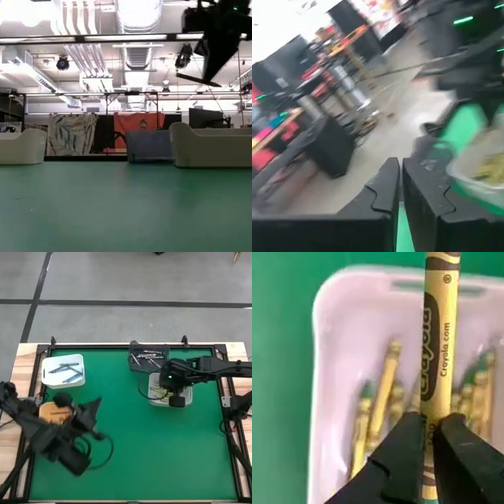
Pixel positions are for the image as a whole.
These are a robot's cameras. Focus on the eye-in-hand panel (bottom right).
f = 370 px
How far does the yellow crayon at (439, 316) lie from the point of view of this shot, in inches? 3.6 in
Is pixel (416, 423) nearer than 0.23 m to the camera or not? yes
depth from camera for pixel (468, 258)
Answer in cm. 27.5 cm
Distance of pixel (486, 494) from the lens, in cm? 6.3 cm
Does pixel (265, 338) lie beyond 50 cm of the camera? no
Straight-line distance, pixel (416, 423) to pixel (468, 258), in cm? 21.4 cm
